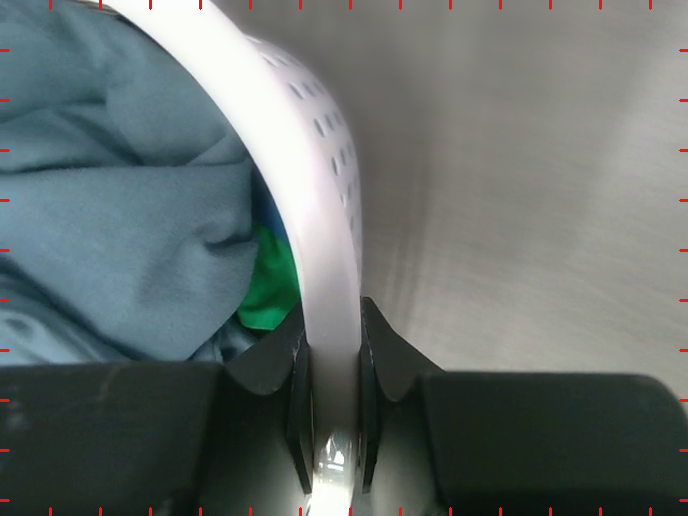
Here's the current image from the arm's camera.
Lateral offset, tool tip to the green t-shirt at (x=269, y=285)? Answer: left 2.3 cm
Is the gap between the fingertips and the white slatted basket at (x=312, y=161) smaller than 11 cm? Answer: yes
